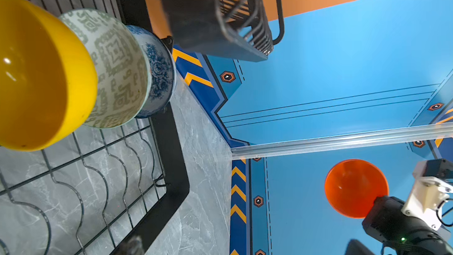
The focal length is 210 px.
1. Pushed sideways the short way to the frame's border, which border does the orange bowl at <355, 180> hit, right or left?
Right.
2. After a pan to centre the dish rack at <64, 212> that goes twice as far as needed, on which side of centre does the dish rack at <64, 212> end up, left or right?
Right.
